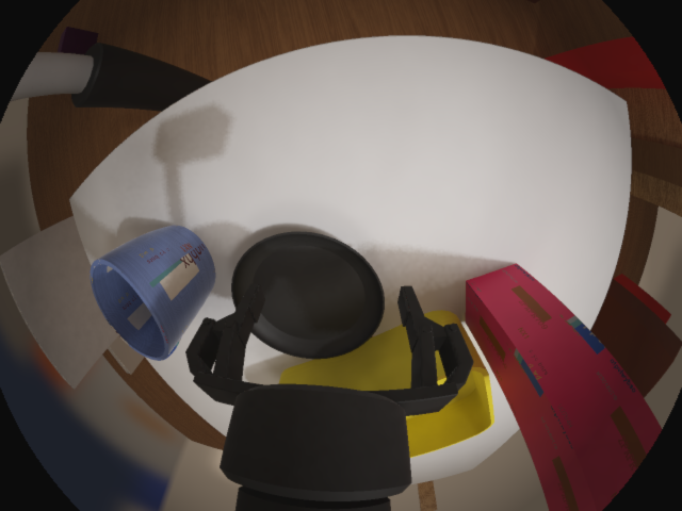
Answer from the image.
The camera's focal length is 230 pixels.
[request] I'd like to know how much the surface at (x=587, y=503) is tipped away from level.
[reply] 90°
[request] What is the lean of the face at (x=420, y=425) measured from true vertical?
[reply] 0°
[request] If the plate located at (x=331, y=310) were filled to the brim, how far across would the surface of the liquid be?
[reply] 13.4cm
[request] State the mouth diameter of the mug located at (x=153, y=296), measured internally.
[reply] 8.8cm
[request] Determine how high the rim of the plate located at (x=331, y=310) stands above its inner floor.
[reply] 1.3cm
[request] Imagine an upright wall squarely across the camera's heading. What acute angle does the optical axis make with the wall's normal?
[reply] 66°
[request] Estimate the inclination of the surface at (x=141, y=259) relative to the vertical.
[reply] 1°
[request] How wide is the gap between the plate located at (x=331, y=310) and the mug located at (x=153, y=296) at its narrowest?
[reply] 2.4cm
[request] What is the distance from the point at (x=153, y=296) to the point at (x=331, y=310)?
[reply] 15.0cm
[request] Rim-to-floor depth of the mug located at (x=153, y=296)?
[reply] 8.5cm
